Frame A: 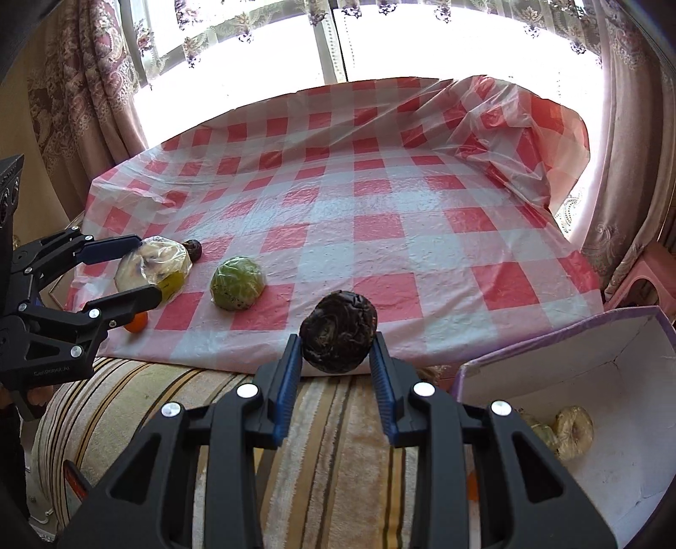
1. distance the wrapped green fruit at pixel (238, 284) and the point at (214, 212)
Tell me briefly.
Somewhere around 27.5 cm.
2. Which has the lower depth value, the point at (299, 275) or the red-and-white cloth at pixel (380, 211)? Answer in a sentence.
The point at (299, 275) is closer.
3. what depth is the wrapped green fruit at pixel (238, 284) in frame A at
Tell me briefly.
23.2 cm, roughly.
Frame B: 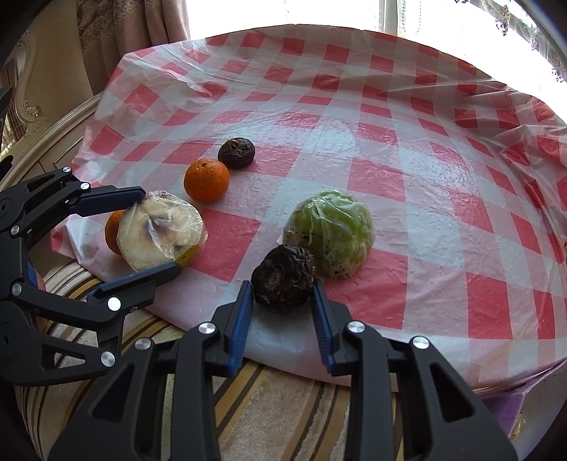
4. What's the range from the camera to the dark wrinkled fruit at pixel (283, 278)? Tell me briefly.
11.1 cm or so.
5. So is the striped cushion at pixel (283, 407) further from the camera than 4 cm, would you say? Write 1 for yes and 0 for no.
1
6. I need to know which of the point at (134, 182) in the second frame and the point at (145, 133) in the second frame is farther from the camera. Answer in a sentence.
I think the point at (145, 133) in the second frame.
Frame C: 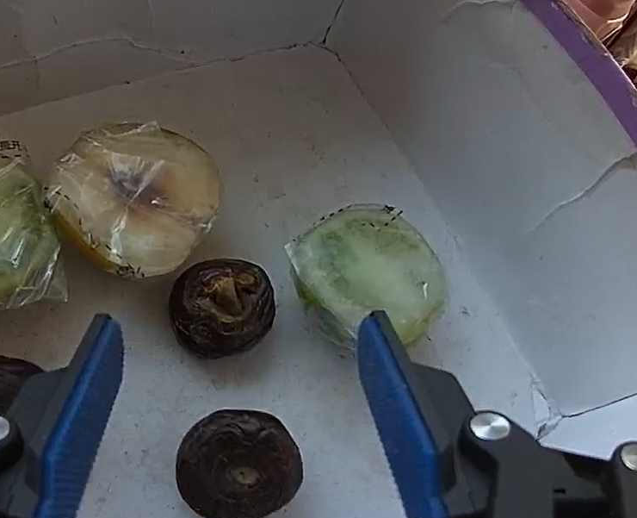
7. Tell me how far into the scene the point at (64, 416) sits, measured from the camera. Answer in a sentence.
That's 8.0 cm.
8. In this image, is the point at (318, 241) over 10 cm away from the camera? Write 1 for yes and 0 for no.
1
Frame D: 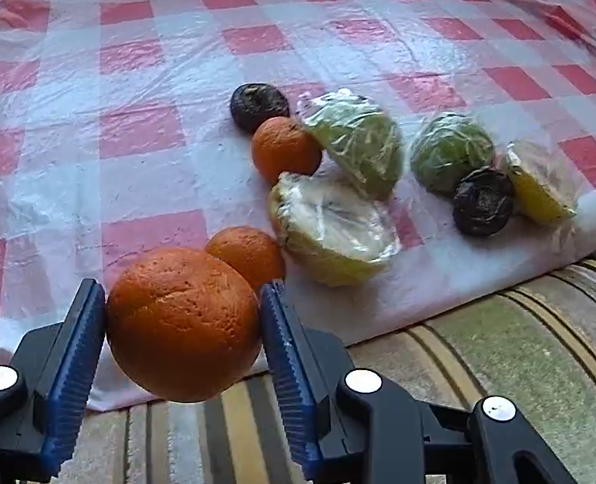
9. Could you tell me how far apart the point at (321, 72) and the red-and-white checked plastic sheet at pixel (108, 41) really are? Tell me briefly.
Roughly 20.1 cm in a straight line.
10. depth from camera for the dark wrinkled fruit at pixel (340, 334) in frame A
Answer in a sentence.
That's 11.0 cm.
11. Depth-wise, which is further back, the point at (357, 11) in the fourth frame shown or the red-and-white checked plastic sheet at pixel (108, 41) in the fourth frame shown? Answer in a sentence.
The more distant is the point at (357, 11) in the fourth frame shown.
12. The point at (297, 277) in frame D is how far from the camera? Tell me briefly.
Somewhere near 22.9 cm.
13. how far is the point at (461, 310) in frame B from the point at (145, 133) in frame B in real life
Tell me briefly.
49.6 cm
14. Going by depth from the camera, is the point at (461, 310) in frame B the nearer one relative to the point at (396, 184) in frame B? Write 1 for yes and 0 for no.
1
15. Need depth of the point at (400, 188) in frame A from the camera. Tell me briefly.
36.4 cm from the camera.
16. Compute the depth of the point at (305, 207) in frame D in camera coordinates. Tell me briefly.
20.7 cm or so.
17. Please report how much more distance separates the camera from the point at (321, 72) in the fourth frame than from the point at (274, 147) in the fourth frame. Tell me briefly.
Approximately 11.0 cm.
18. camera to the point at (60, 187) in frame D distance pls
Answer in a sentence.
I'd say 25.1 cm.
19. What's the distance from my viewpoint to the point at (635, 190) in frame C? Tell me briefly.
17.9 cm or so.
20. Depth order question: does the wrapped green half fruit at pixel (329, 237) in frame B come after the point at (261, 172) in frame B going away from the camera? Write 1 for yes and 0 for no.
0
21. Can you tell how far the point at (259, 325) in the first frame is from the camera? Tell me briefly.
Looks like 22.2 cm.
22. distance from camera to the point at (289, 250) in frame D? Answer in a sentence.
I'd estimate 19.9 cm.
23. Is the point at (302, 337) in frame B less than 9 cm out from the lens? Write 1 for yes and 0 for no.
0
